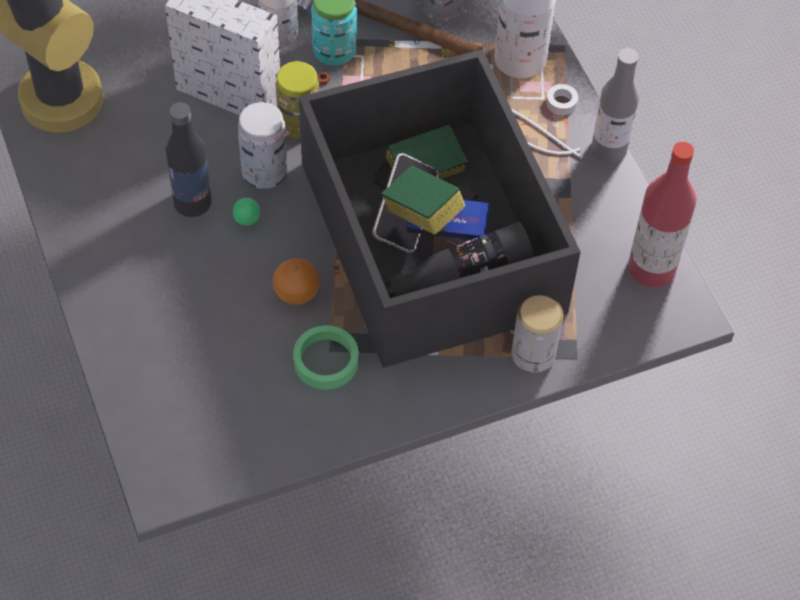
### What's the range from the camera to the bottle at (x=467, y=260)?
Options: 0.63 metres | 0.32 metres | 1.27 metres | 2.53 metres
2.53 metres

### What's the range from the camera to the point at (x=370, y=440)?
Options: 2.49 metres | 1.77 metres | 3.51 metres | 4.93 metres
2.49 metres

### What's the range from the camera to the sponge at (x=423, y=199)?
Options: 0.28 metres | 2.53 metres | 1.21 metres | 0.58 metres
2.53 metres

